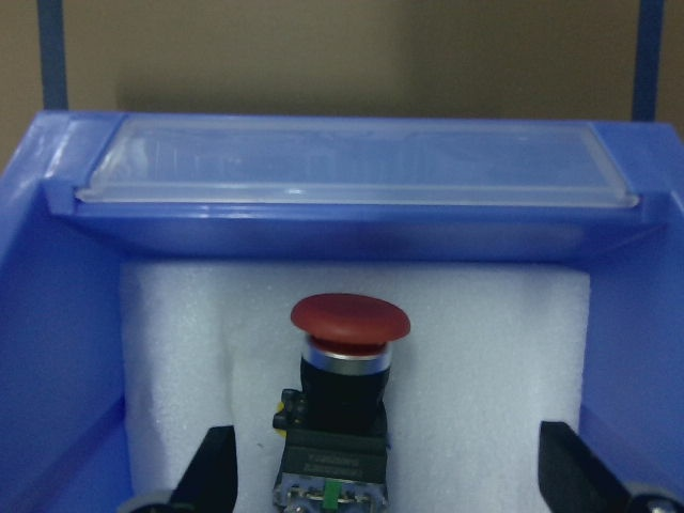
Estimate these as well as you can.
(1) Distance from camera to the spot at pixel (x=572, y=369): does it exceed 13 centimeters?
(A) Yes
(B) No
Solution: A
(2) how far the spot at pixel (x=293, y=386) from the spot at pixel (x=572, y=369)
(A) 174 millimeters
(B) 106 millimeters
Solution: B
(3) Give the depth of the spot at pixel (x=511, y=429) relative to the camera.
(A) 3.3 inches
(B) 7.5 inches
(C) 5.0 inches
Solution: B
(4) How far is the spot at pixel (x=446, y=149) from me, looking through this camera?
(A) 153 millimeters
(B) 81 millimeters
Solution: A
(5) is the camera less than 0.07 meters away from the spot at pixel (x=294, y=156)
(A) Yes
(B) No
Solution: B
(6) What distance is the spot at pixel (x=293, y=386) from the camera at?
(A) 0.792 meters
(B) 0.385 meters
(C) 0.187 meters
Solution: C
